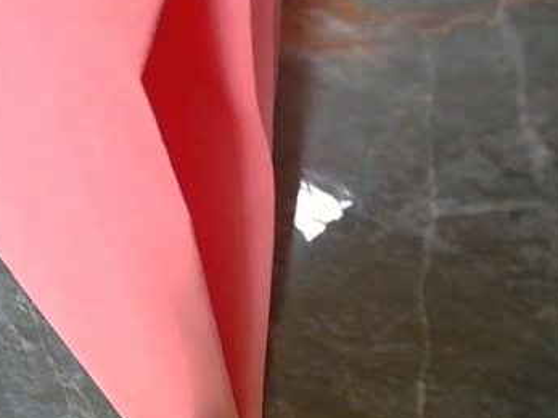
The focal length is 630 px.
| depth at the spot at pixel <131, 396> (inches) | 3.6 |
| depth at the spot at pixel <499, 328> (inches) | 2.6 |
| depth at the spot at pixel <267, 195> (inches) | 2.7 |
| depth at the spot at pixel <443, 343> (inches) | 2.7 |
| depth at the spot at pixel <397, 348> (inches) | 2.8 |
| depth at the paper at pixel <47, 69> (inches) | 3.0 |
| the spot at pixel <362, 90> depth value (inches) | 2.5 |
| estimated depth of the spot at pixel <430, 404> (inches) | 2.8 |
